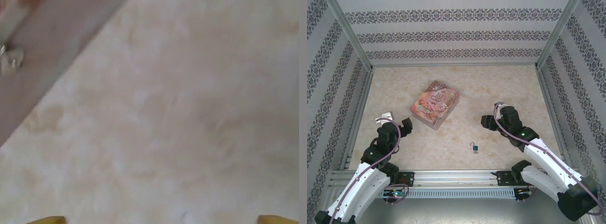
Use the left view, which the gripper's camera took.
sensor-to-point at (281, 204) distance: 8.5in
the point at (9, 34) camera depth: 10.5in
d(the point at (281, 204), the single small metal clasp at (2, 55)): 8.8in
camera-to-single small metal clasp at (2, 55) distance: 10.7in
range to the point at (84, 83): 12.4in
